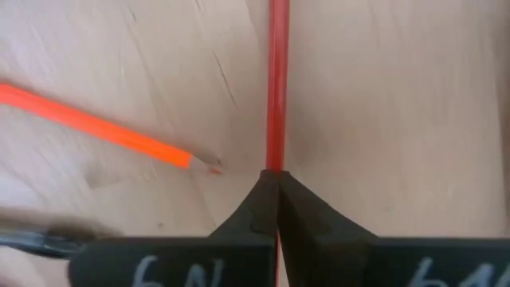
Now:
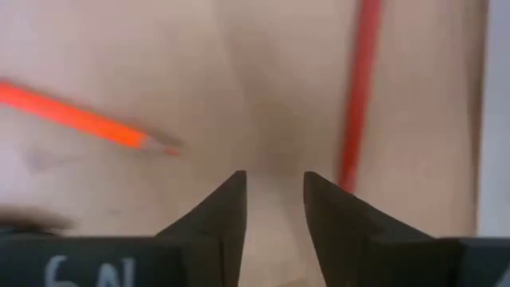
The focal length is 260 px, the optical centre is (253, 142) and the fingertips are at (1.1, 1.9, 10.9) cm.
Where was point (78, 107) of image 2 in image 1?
[134, 130]
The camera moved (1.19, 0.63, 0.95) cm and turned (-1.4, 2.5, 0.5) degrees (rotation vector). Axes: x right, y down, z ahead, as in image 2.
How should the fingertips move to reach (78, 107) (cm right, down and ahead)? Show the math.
In image 1: (134, 130)
Lens distortion: small
Without the rotation = (134, 130) rotated by (1.4, -2.5, -0.5) degrees = (120, 124)
Parallax in x = 120 − 78 = 42 px
Pixels from centre = 120 − 253 = -133 px
Depth = (focal length × move right − pixels from centre × move ahead) ÷ parallax = (260 × 1.19 − (-133) × 0.95) ÷ 42 = (309.4 − (-126.35)) ÷ 42 = 435.75 ÷ 42 = 10.4 cm
Right of the camera = (x − centre x) × depth ÷ focal length = (78 − 253) × 10.4 ÷ 260 = -7.0 cm
Down from the camera = (y − centre y) × depth ÷ focal length = (107 − 142) × 10.4 ÷ 260 = -1.4 cm
From the fingertips = (right, down, depth) − fingertips = (-7.0, -1.4, 10.4) − (1.1, 1.9, 10.9) = (-8.1, -3.3, -0.5) cm
Would closing now pinch that exact spot? no
